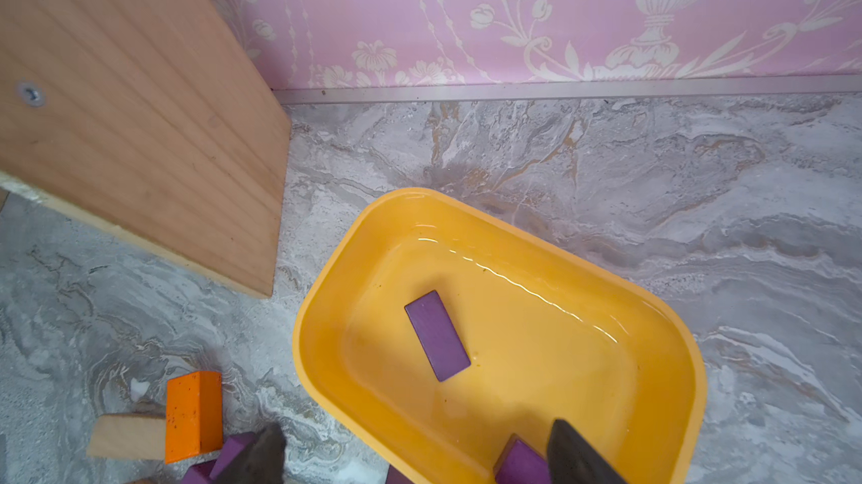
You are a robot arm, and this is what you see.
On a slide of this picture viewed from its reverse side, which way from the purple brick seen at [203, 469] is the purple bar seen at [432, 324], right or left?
Left

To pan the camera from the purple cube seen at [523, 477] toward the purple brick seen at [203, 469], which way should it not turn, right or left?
Right

